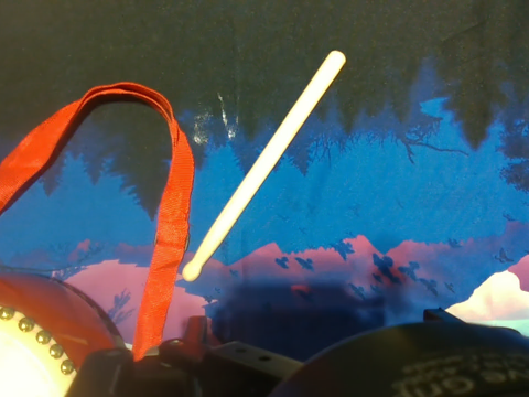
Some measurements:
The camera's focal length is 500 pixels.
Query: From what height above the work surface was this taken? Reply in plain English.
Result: The camera is at 0.424 meters.
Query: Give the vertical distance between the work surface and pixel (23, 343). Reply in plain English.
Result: It's 0.110 meters up.
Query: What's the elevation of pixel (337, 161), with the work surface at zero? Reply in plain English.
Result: It's 0.000 meters up.
